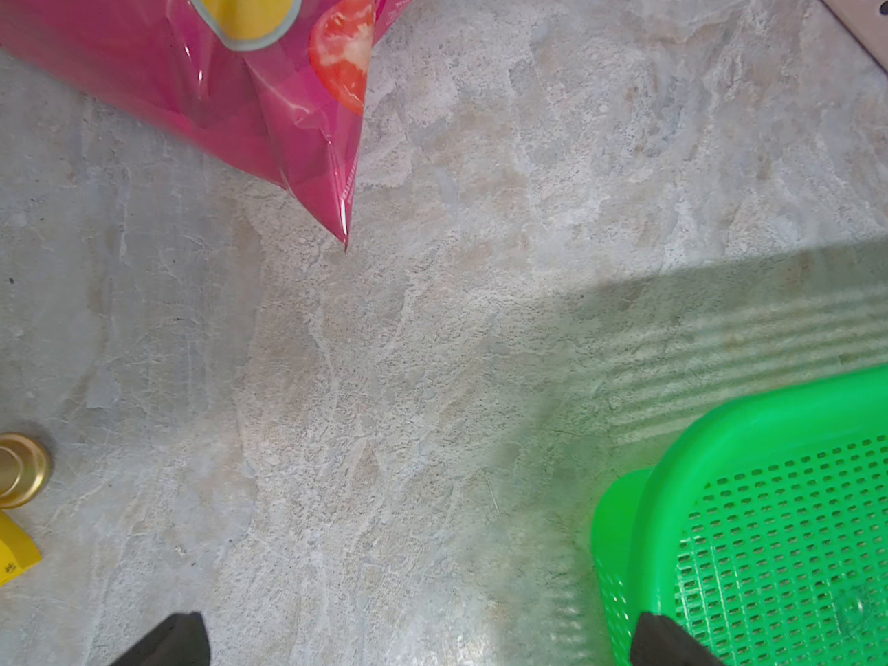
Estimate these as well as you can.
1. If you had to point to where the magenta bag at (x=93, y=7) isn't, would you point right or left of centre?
right
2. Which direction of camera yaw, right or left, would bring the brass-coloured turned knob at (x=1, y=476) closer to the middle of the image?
left
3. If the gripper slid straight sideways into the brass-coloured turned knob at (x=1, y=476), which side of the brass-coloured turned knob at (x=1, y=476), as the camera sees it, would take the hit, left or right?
right
